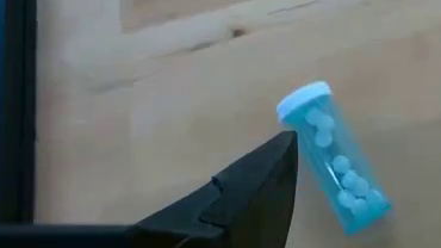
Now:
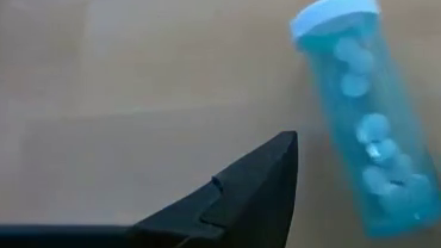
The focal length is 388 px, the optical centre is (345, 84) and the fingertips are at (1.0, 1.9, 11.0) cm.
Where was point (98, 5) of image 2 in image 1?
[138, 110]
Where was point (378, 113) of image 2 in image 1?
[341, 155]
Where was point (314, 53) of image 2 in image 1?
[293, 123]
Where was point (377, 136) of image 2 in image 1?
[342, 169]
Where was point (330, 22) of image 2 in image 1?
[302, 104]
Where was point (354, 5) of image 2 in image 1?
[316, 92]
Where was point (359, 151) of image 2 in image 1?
[333, 182]
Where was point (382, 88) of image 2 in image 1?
[340, 139]
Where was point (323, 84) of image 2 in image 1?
[302, 141]
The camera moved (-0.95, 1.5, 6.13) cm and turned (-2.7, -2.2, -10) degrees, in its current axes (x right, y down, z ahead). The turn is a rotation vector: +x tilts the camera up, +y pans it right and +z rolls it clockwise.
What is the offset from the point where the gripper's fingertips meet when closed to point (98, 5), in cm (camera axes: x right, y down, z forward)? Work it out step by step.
Match in image 1: (138, 110)
Lens distortion: small
With the camera's turn undone = (138, 110) rotated by (2.7, 2.2, 10) degrees = (157, 57)
Disparity in x = 157 − 98 = 59 px
Pixels from centre = 157 − 345 = -188 px
Depth = (focal length × move right − pixels from centre × move ahead) ÷ disparity = (388 × (-0.95) − (-188) × 6.13) ÷ 59 = (-368.6 − (-1152.44)) ÷ 59 = 783.84 ÷ 59 = 13.3 cm
Right of the camera = (x − centre x) × depth ÷ focal length = (98 − 345) × 13.3 ÷ 388 = -8.5 cm
Down from the camera = (y − centre y) × depth ÷ focal length = (5 − 84) × 13.3 ÷ 388 = -2.7 cm
From the fingertips = (right, down, depth) − fingertips = (-8.5, -2.7, 13.3) − (1.0, 1.9, 11.0) = (-9.5, -4.6, 2.3) cm
Would the fingertips close on that exact spot? no
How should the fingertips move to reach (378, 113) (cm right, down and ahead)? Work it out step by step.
Match in image 1: (341, 155)
Lens distortion: small
With the camera's turn undone = (341, 155) rotated by (2.7, 2.2, 10) degrees = (345, 136)
Disparity in x = 345 − 378 = -33 px
Pixels from centre = 345 − 345 = 0 px
Depth = (focal length × move right − pixels from centre × move ahead) ÷ disparity = (388 × (-0.95) − 0 × 6.13) ÷ (-33) = (-368.6 − 0) ÷ (-33) = -368.6 ÷ (-33) = 11.2 cm
Right of the camera = (x − centre x) × depth ÷ focal length = (378 − 345) × 11.2 ÷ 388 = 1.0 cm
Down from the camera = (y − centre y) × depth ÷ focal length = (113 − 84) × 11.2 ÷ 388 = 0.8 cm
From the fingertips = (right, down, depth) − fingertips = (1.0, 0.8, 11.2) − (1.0, 1.9, 11.0) = (0.0, -1.1, 0.2) cm
Would the fingertips close on that exact spot? maybe
